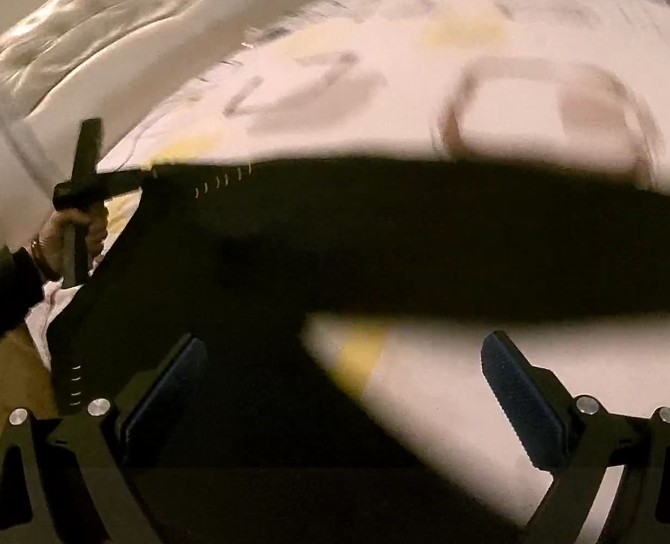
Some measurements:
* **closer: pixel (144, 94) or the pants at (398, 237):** the pants at (398, 237)
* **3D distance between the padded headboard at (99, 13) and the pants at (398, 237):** 109 cm
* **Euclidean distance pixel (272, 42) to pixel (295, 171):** 83 cm
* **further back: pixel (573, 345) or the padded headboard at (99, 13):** the padded headboard at (99, 13)
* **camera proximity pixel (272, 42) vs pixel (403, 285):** pixel (403, 285)
